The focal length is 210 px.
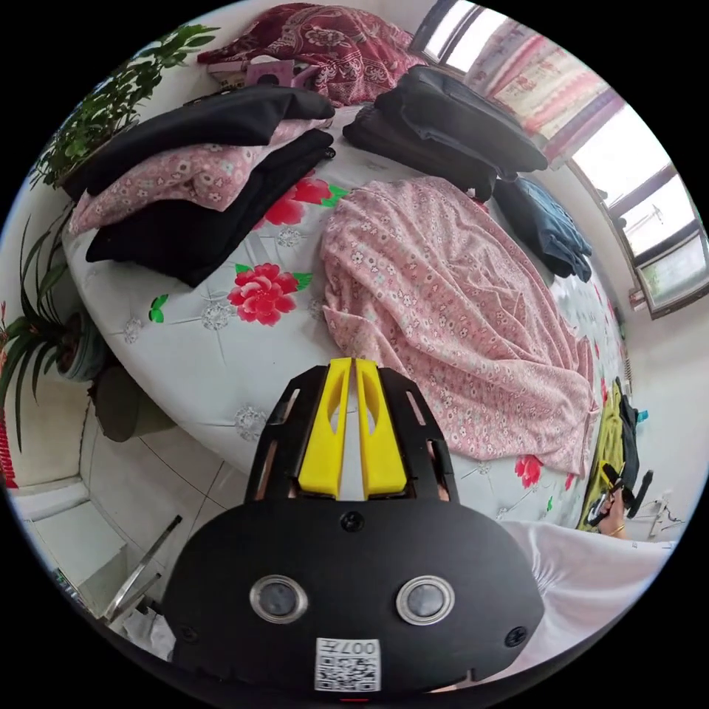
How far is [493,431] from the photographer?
0.732ft

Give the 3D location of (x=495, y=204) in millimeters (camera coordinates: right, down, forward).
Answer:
(384, -427, 394)

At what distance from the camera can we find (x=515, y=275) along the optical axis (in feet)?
1.040

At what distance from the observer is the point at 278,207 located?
8.70 inches

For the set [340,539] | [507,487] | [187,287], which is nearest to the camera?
[340,539]

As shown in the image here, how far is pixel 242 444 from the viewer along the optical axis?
0.161 meters

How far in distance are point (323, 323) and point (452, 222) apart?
28.9 cm

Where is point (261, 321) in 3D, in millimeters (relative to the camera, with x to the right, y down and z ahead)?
(-92, -37, 188)

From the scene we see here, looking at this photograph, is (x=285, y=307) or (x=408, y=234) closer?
(x=285, y=307)

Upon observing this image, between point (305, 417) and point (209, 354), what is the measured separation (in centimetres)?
14.8

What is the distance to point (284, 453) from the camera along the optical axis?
6.8 centimetres

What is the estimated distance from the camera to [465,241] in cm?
28.9

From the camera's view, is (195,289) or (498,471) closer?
(195,289)

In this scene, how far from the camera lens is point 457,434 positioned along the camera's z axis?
0.209 meters

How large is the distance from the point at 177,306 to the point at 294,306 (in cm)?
13.0

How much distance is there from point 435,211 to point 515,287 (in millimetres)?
199

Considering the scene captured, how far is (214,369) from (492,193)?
2.486 feet

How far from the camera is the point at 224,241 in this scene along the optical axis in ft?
0.563

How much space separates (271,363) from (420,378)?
0.508 ft

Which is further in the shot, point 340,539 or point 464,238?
point 464,238

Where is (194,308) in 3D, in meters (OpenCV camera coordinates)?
(-0.166, -0.053, 0.170)

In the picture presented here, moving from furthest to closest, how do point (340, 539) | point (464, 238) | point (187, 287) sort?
point (464, 238)
point (187, 287)
point (340, 539)

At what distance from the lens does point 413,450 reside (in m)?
0.070
